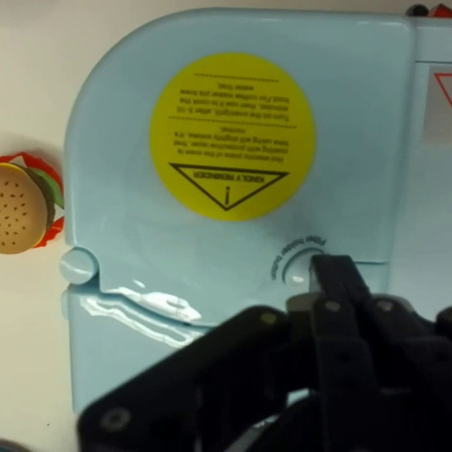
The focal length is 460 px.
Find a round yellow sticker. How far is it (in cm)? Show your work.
Position in the image: (232, 127)
Opposite edges: (232, 53), (232, 220)
Size in pixels = 220 − 53 = 167 px
Actual size ≈ 6.5 cm
Distance from the camera = focal length × actual size / size in pixels = 460 × 6.5 / 167 = 17.9 cm
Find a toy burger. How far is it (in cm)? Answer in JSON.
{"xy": [9, 201], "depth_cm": 34.0}
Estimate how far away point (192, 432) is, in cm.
8.7
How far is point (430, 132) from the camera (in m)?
0.185
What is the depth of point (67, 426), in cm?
45.4
